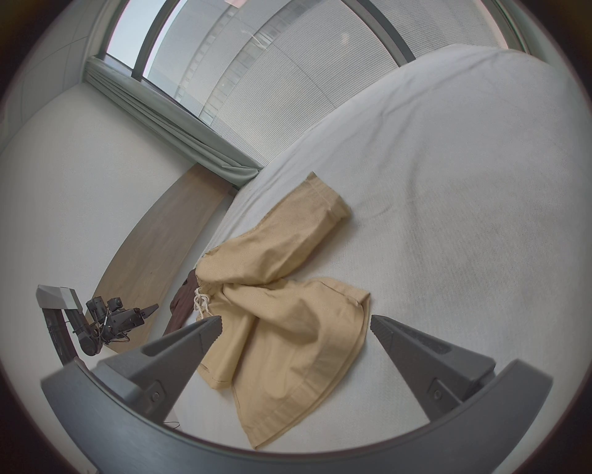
Q1. Is point <233, 193> more in the foreground than point <289, 205>? Answer yes or no.
A1. No

Q2. Is point <442, 224> more in the foreground than point <196, 122>? Answer yes or no.
A2. Yes

Q3. Is point <362, 345> more in the foreground than point <221, 235>? Answer yes or no.
A3. Yes

Q4. Would point <377, 203> be more than 100mm from the camera in this shot? Answer yes or no.
A4. Yes

